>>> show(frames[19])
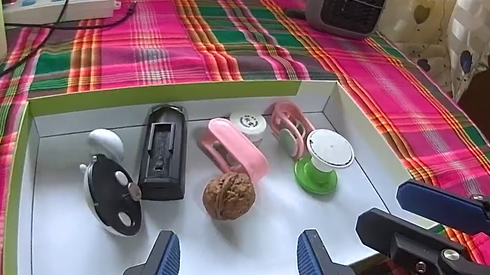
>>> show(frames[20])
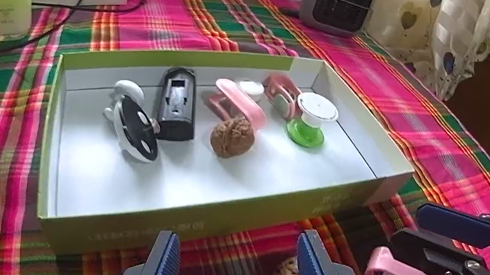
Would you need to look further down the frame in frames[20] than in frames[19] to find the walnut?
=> no
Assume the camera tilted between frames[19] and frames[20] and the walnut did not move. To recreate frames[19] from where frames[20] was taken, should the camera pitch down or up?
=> up
